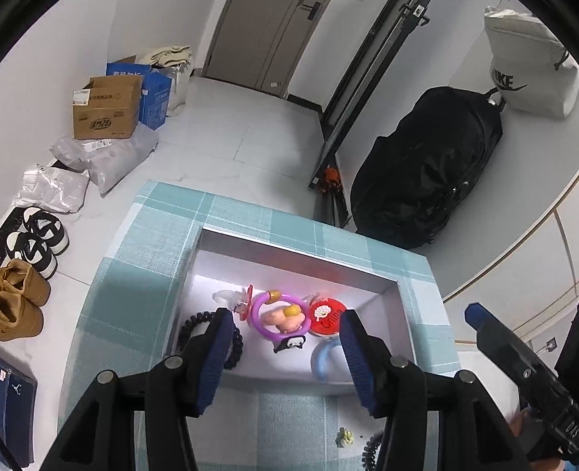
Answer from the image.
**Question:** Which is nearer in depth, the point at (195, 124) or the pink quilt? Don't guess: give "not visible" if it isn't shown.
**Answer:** not visible

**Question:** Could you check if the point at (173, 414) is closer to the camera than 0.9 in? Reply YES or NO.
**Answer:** NO

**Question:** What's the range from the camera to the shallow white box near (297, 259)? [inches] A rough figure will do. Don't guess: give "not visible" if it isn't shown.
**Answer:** 8 in

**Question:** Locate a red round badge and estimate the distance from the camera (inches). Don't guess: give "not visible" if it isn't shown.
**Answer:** (325, 316), 8 in

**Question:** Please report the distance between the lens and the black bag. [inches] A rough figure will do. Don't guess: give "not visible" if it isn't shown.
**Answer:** 16 in

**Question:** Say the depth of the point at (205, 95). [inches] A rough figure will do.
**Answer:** 62 in

